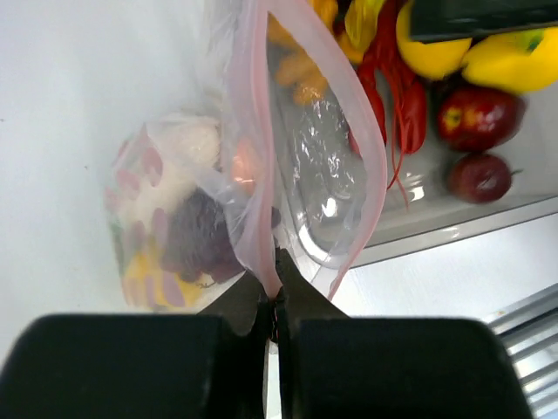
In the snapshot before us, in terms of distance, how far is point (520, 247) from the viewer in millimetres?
412

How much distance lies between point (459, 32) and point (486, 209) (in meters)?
0.33

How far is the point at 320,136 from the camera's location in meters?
0.40

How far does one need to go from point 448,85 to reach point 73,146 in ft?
1.40

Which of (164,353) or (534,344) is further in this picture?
(534,344)

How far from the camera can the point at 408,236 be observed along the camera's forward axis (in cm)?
40.2

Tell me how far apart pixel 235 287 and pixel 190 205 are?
200mm

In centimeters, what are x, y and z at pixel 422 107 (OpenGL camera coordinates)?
(16.3, 12.1, -38.8)

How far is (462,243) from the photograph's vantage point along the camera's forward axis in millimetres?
406

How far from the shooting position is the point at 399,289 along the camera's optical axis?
398 mm

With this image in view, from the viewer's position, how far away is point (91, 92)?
1.278ft

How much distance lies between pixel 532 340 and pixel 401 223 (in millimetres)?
213

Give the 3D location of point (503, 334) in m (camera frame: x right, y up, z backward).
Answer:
(0.269, -0.147, -0.405)

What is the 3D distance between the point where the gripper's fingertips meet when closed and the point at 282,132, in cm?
27.2

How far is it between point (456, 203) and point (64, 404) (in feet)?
1.42

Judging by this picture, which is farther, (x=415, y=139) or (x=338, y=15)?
(x=415, y=139)

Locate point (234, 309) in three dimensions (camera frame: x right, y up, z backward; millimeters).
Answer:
(-11, -23, -82)

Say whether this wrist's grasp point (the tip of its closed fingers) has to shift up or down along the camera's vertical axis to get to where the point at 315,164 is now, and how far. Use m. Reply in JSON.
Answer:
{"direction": "up", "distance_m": 0.076}

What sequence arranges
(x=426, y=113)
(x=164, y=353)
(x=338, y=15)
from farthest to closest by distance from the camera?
(x=426, y=113)
(x=338, y=15)
(x=164, y=353)

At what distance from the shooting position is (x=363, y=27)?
1.088ft

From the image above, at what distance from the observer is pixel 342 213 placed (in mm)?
400

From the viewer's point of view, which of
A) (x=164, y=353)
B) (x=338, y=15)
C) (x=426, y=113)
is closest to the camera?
(x=164, y=353)

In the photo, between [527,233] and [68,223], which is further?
[527,233]

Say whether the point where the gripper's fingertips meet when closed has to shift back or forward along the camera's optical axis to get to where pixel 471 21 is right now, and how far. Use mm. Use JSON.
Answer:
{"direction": "back", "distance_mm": 45}

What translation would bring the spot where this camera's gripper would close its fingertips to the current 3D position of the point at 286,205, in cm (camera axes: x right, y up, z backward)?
(0.9, 2.8, -24.2)

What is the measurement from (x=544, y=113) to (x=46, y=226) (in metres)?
0.58

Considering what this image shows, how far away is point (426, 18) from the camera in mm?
108
